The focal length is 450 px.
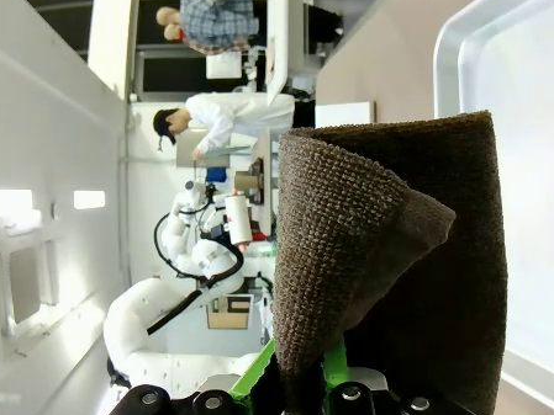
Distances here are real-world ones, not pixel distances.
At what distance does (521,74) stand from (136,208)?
592.5 cm

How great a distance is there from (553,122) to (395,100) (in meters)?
0.371

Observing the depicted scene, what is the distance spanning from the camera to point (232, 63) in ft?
16.349

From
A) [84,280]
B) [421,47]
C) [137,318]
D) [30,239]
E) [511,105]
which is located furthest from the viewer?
[84,280]

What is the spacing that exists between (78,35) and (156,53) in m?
1.163

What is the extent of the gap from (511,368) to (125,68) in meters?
6.182

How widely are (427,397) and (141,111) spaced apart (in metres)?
6.235

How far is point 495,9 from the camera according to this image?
0.371m

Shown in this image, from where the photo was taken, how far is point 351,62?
899 mm

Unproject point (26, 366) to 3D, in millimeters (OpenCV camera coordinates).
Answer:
(-1785, 1123, 2710)

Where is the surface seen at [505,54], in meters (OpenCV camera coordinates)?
(0.221, -0.149, 0.381)

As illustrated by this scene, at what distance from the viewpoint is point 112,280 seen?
514.2cm

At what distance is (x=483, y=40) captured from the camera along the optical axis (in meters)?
0.416

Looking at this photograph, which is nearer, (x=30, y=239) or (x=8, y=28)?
(x=8, y=28)

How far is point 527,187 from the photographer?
0.362 metres

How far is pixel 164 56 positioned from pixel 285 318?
634.9cm

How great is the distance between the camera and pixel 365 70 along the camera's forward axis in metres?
0.810

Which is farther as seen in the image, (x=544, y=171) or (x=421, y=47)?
(x=421, y=47)

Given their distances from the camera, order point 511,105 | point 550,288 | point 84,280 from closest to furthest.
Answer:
point 550,288 → point 511,105 → point 84,280

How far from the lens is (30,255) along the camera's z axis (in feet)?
9.840

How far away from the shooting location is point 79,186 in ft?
13.719

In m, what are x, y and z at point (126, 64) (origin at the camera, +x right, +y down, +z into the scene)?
(-2.065, -1.956, 5.715)

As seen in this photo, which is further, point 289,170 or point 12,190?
point 12,190
